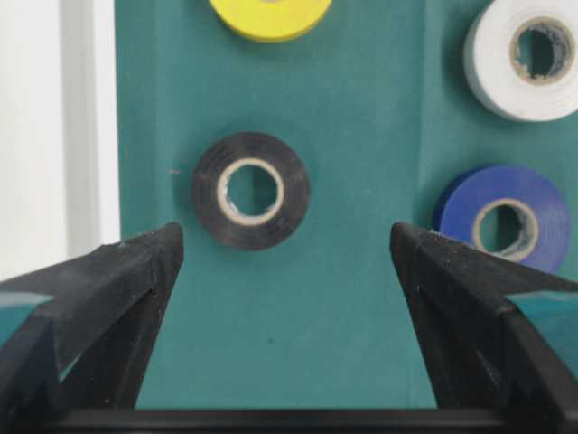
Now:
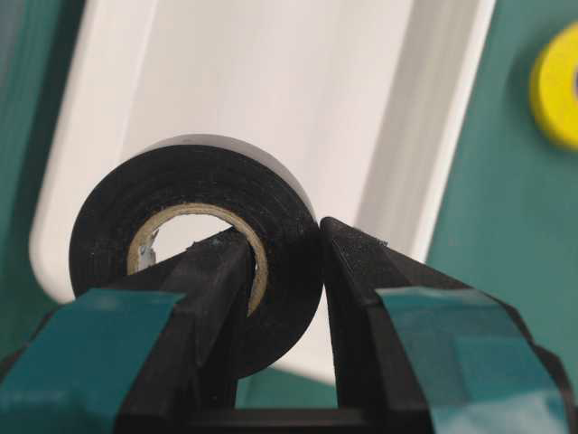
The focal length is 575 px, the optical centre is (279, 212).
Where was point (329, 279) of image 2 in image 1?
on the gripper
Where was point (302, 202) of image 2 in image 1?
moved
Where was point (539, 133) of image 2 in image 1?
[230, 33]
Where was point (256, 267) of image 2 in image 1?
moved
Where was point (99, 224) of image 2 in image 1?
moved
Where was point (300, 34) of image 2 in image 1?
out of view
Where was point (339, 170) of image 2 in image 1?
[32, 129]
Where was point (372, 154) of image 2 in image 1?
[61, 102]
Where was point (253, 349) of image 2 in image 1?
moved
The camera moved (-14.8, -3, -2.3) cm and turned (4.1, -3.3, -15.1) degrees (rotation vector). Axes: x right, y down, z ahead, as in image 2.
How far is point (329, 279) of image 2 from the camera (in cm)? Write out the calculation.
Match in image 1: it moves with the camera, so can't triangulate
Depth by eye ≈ 14.1 cm
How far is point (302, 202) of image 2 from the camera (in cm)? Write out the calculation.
Match in image 1: it moved, so can't triangulate
Depth by eye ≈ 14.7 cm
